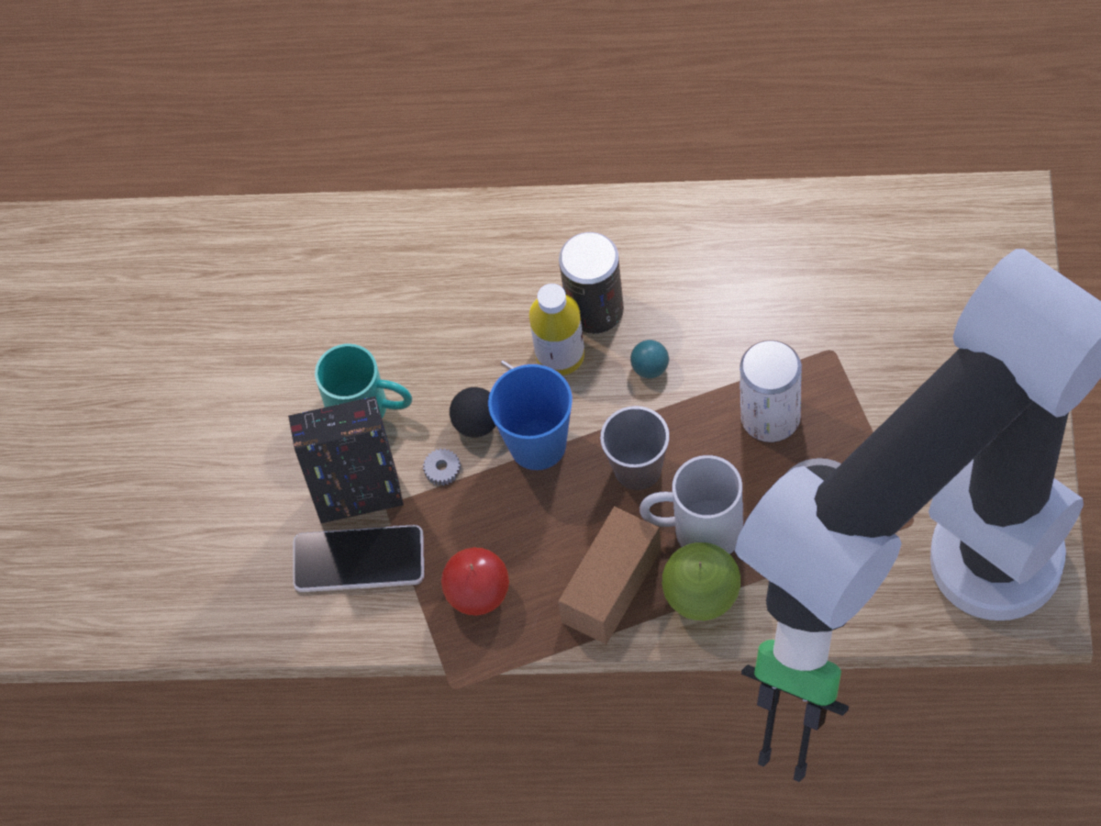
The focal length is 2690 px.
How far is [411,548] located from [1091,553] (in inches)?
44.54

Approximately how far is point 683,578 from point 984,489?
34.4 cm

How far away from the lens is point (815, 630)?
2.565 meters

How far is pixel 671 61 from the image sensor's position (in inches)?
160.04

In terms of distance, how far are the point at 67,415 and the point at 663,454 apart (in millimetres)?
691

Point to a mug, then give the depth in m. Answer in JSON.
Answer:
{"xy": [355, 379], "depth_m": 3.048}

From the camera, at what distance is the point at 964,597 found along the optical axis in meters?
2.839

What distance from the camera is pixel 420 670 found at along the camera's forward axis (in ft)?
9.501

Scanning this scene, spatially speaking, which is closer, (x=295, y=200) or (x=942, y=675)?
(x=295, y=200)

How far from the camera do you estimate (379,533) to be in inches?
116.21

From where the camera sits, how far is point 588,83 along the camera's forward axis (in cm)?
405.8

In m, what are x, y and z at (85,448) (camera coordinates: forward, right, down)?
(3.038, -0.524, 0.040)

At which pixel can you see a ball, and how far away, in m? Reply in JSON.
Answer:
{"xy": [650, 359], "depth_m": 2.989}

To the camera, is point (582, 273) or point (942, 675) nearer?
point (582, 273)

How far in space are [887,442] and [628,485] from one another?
0.520 metres

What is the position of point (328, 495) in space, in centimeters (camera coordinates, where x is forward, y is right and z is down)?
(291.4, -24.1, 8.9)

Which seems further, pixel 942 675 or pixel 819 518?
pixel 942 675

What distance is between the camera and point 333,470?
2.867 metres

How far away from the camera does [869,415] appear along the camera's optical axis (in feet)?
9.788
